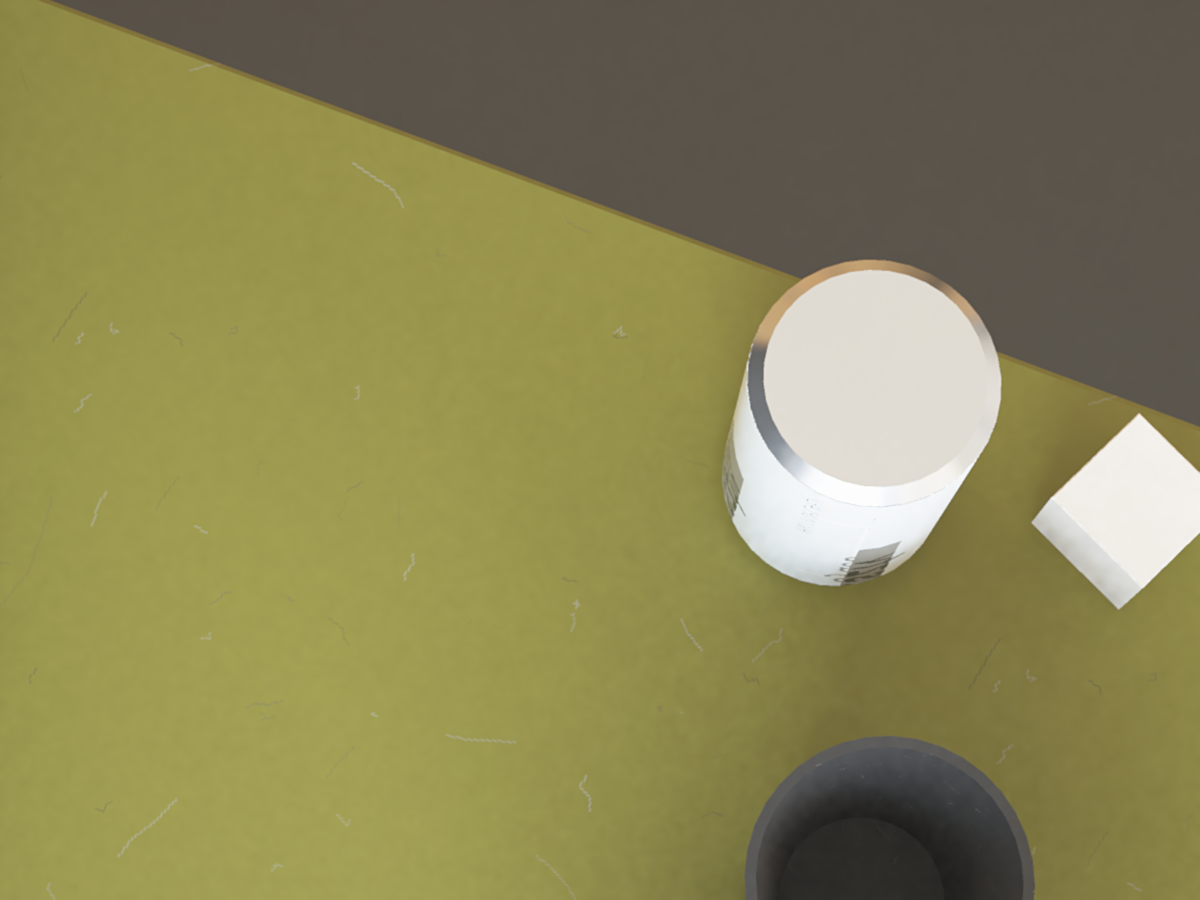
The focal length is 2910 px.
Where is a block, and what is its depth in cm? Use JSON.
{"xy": [1125, 511], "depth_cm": 83.1}
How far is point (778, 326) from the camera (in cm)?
75.3
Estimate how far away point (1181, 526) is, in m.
0.830
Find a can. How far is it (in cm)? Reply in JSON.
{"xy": [857, 420], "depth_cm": 74.7}
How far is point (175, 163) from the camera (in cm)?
88.8
